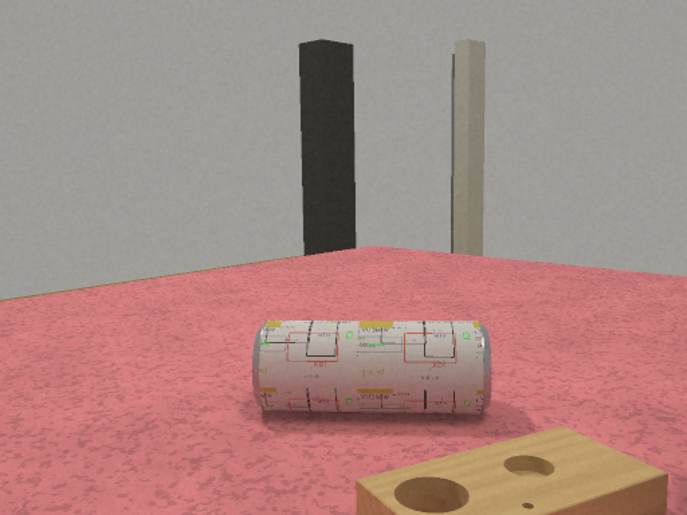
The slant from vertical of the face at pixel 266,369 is 12°.
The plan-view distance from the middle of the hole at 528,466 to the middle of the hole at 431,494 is 0.050 m.
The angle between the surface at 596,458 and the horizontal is 0°.
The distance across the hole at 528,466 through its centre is 0.021 m.
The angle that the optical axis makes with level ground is 8°.
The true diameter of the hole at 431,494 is 0.029 m.
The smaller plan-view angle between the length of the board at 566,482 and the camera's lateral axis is 28°.
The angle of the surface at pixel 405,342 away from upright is 47°.
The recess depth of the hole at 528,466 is 0.007 m.
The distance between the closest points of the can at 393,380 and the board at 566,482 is 0.051 m.
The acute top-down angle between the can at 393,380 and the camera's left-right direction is 5°.
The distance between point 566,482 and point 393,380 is 0.121 m.
